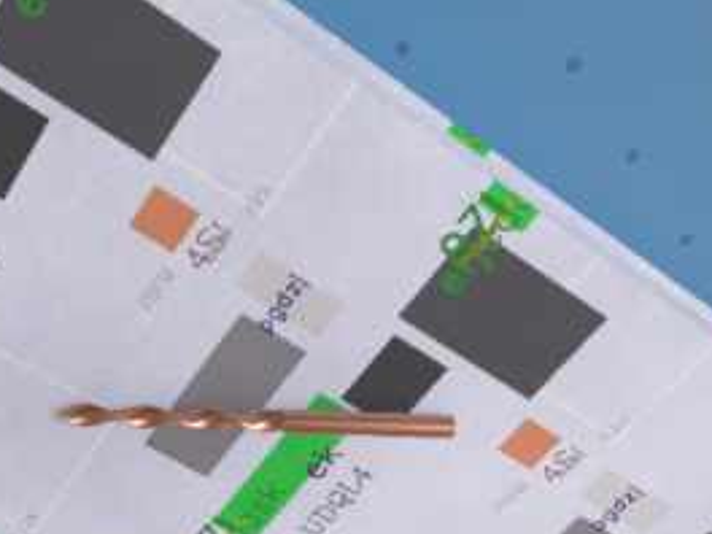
How far from the camera would you say the surface at (548, 432) is in cm?
It's about 12.1 cm away.

Give me the range from the camera to the book at (109, 203). (in cm)
I'd estimate 10.2 cm.

is the surface at (66, 419) nearer to camera compared to the surface at (694, 109)
Yes.

What distance is the surface at (643, 36) from the camera at in cm?
Roughly 12.7 cm from the viewpoint.

Is the surface at (168, 435) less than 7.6 cm from the camera?
No.

Estimate depth: the surface at (502, 222). (in cm)
The camera is 10.8 cm from the surface at (502, 222).

